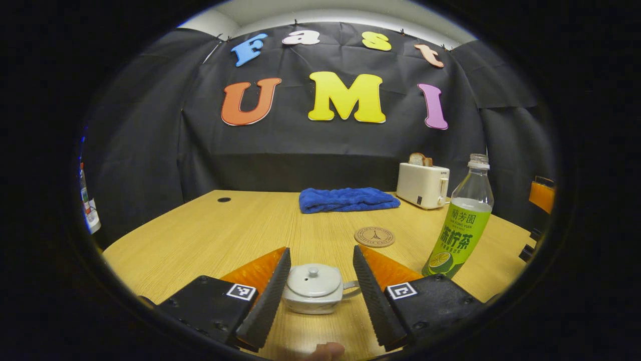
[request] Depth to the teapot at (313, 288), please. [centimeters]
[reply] Maybe 10.5cm.
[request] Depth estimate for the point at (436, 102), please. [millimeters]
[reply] Estimated at 539mm.
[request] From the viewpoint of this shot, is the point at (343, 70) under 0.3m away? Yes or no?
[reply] No
